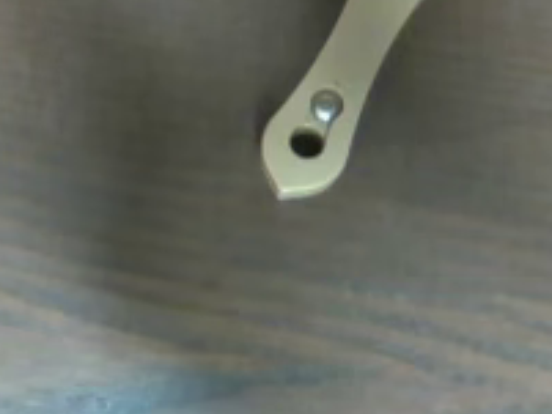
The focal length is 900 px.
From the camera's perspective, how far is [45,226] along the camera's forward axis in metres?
0.266

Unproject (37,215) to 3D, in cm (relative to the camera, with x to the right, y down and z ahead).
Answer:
(-7.1, 0.2, 26.6)

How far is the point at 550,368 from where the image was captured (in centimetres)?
26.7

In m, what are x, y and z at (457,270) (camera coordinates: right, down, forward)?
(0.053, 0.018, 0.269)

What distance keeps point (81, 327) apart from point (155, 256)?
0.029 meters

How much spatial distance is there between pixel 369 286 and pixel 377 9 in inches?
3.26

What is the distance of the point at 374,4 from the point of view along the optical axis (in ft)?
0.874

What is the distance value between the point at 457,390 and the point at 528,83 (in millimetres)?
96

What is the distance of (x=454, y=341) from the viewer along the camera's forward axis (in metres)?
0.266

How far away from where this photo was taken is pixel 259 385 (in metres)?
0.262

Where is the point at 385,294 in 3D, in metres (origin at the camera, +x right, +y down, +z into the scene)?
(0.032, 0.025, 0.267)

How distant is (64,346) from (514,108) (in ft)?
0.504

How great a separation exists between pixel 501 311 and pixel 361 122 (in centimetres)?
6.9

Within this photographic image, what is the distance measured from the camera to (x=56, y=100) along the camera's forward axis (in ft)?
0.891

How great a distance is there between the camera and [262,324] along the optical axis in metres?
0.264

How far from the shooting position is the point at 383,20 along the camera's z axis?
10.46 inches

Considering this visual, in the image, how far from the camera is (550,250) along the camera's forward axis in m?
0.272
